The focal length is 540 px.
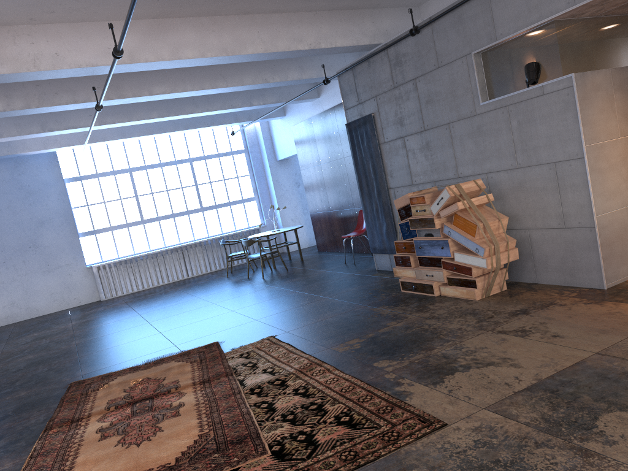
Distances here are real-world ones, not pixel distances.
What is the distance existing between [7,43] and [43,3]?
742 mm

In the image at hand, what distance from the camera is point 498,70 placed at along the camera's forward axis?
6.10m

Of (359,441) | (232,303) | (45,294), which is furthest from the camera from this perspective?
(45,294)

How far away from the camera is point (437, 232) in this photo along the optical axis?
21.2ft

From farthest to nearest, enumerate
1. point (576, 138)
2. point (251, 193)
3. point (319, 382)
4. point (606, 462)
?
1. point (251, 193)
2. point (576, 138)
3. point (319, 382)
4. point (606, 462)

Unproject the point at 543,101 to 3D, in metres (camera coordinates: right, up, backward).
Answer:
(2.11, 1.49, -5.55)

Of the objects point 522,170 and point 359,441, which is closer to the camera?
point 359,441

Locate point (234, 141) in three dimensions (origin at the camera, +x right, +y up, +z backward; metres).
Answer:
(-2.78, 2.87, -14.72)

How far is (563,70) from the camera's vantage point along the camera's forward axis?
213 inches

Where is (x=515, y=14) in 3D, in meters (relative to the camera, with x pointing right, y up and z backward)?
(1.84, 2.40, -5.60)

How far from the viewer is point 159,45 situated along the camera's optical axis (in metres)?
6.60

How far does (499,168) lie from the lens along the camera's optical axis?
6.30m

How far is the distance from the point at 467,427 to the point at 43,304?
12.0m

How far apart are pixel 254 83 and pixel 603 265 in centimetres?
618

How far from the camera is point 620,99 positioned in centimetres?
552

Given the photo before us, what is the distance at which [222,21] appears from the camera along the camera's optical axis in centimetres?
696

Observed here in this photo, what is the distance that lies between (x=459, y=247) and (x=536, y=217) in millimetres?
905

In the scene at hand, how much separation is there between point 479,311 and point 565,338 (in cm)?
130

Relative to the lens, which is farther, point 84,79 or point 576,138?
point 84,79

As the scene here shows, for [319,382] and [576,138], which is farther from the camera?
[576,138]

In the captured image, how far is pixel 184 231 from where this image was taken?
46.4 ft

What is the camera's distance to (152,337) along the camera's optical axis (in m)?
7.65

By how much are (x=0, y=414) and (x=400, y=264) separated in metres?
4.88
